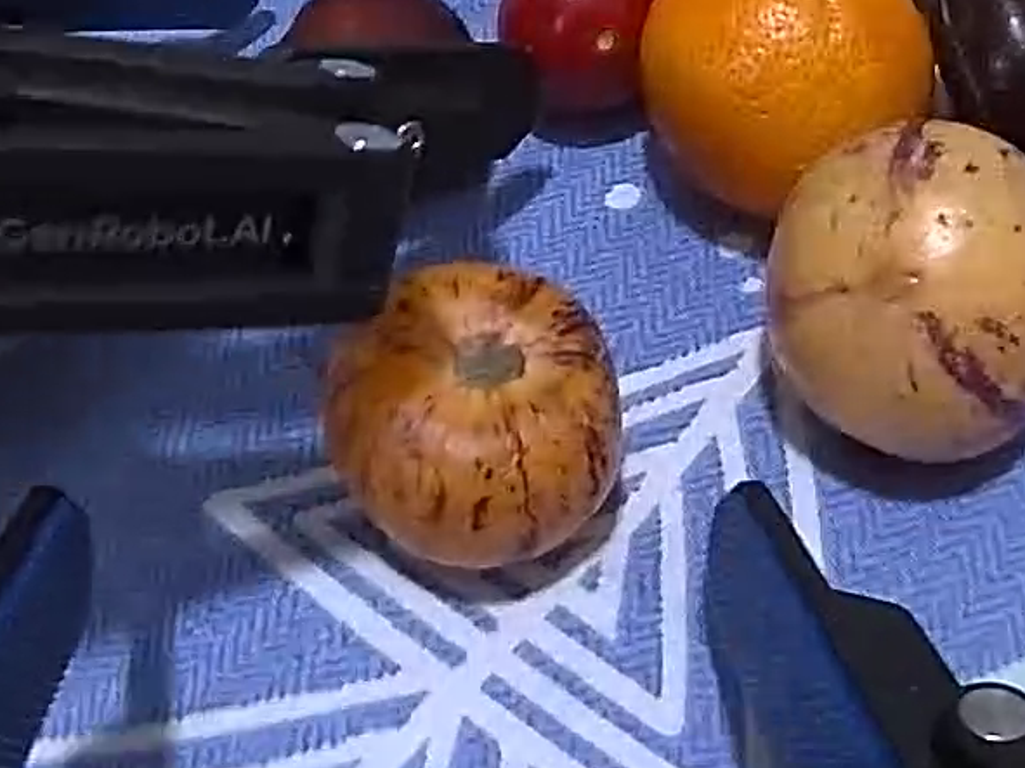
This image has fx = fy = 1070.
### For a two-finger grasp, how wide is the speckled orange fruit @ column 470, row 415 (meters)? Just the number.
0.037

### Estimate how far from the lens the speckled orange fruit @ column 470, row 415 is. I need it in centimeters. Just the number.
12.6

